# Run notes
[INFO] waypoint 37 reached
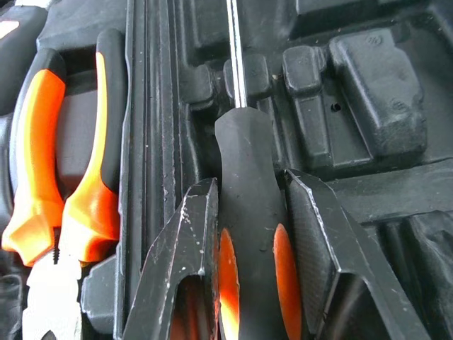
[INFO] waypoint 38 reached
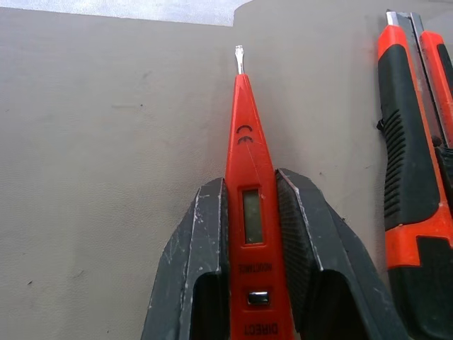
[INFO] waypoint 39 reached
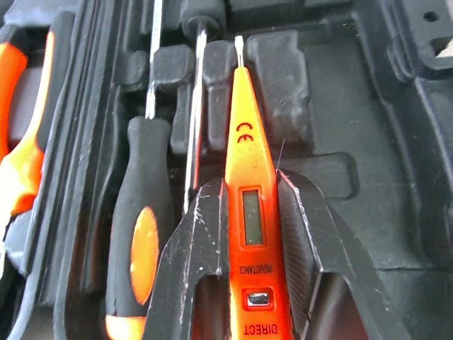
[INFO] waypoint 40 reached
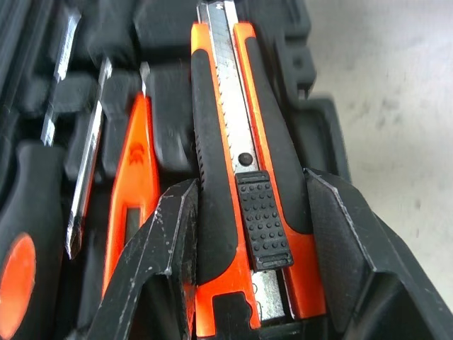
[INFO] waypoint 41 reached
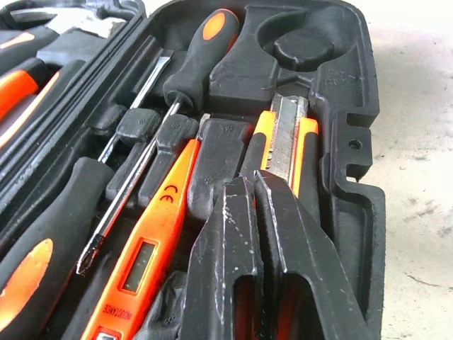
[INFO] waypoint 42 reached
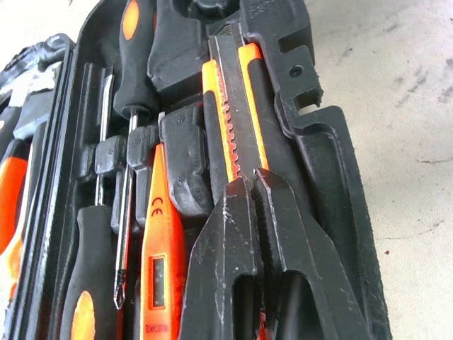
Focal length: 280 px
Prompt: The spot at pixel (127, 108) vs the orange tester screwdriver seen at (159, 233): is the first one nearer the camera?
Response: no

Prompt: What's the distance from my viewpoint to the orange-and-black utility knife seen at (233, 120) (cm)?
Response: 11.3

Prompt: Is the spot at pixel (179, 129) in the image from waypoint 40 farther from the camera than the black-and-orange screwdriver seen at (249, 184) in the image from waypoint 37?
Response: yes

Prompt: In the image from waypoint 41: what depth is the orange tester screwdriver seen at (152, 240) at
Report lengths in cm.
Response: 10.4

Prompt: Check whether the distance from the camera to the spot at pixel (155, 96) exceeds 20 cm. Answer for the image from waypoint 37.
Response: no

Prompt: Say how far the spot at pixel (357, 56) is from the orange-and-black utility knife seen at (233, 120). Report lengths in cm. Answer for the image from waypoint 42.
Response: 6.1

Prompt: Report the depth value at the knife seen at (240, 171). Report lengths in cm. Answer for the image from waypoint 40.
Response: 9.4

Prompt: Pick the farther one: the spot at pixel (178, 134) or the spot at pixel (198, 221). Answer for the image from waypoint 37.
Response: spot at pixel (178, 134)

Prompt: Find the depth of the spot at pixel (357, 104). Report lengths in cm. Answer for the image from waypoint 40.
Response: 14.0

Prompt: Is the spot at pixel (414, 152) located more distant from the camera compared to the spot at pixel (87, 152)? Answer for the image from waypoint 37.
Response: no

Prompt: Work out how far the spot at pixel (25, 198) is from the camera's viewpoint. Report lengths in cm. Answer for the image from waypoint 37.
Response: 10.8

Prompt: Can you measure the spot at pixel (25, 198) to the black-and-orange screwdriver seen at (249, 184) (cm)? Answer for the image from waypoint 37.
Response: 8.9

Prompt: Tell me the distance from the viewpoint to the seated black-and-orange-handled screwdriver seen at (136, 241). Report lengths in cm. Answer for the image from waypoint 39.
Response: 9.5

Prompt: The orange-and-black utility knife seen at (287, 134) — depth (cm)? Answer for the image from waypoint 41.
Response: 12.7

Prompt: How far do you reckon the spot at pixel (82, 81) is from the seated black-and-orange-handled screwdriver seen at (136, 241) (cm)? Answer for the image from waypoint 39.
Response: 7.6

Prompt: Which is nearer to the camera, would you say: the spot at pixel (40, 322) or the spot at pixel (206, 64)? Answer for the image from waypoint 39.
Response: spot at pixel (40, 322)

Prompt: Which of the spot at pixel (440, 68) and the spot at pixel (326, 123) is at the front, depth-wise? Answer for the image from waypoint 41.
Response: spot at pixel (326, 123)

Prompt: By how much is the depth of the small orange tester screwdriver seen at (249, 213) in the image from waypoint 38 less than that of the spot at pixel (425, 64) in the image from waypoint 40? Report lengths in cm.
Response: 6.1

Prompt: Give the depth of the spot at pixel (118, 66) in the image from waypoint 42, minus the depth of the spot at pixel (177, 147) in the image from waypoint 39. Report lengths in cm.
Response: 6.5

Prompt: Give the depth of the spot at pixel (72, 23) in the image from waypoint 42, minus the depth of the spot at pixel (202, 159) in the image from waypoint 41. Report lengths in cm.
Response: 12.5

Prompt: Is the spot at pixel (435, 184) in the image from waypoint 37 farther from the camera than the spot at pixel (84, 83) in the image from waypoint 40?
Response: no

